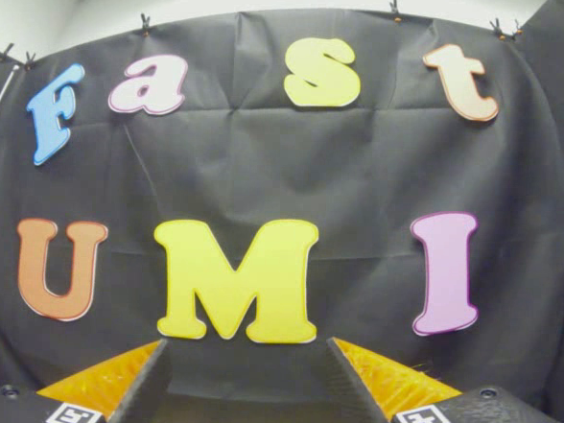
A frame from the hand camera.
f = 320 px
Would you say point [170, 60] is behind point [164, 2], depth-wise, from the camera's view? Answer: no
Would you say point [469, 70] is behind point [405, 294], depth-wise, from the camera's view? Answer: yes
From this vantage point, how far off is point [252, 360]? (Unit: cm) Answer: 62cm
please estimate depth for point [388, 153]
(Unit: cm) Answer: 70cm
